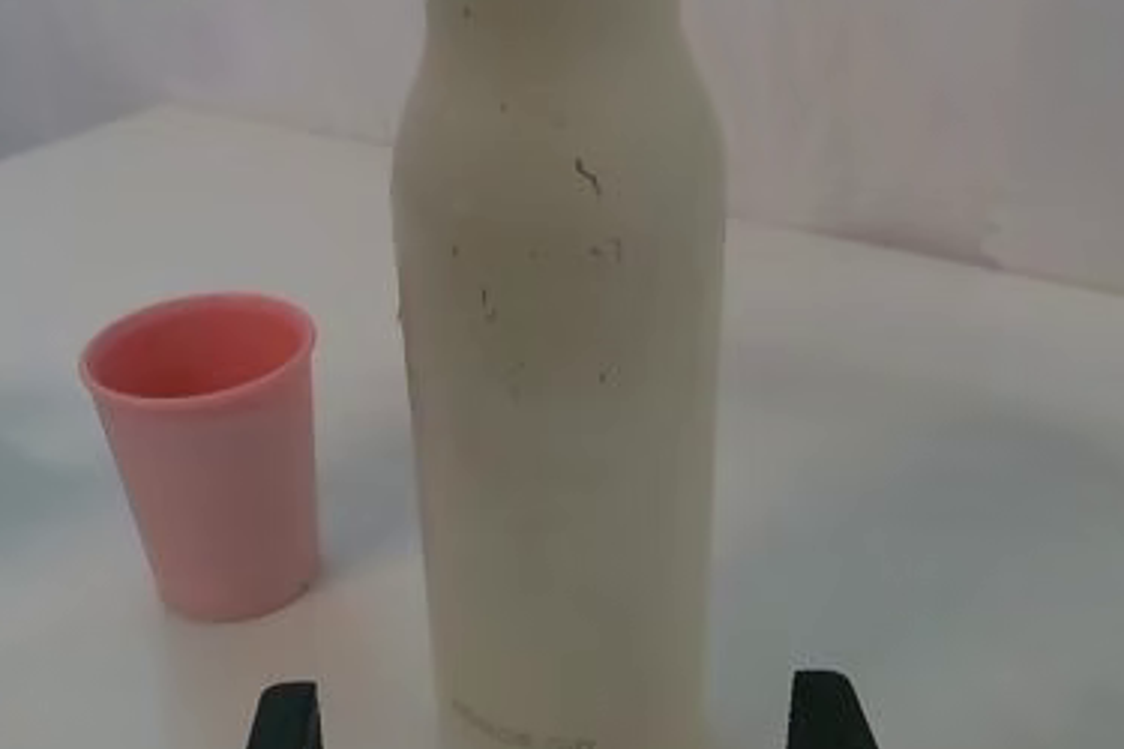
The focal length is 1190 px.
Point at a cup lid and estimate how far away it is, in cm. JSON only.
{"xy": [208, 450], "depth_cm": 32.4}
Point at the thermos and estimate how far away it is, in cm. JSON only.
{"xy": [559, 465], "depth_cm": 23.2}
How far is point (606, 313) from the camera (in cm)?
21.6
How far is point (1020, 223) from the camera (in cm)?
54.0
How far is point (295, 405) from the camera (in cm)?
33.8
